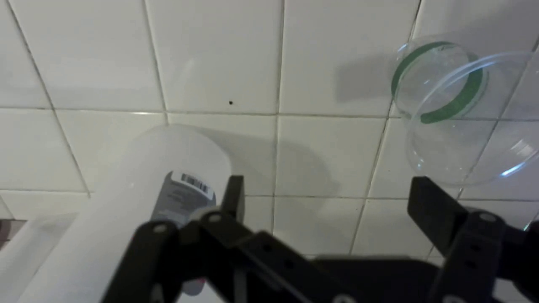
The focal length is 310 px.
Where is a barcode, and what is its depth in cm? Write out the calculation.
Pixel: (188, 179)
Opposite edges: (181, 175), (207, 189)
Span in the image = √((207 - 181)² + (189 - 175)²) = 30 px
Actual span ≈ 2.5 cm
Depth = focal length · actual span / span in the image = 310 · 2.5 / 30 = 25.8 cm
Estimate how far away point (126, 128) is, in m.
0.322
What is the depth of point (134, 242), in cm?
10.0
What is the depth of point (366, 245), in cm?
42.8
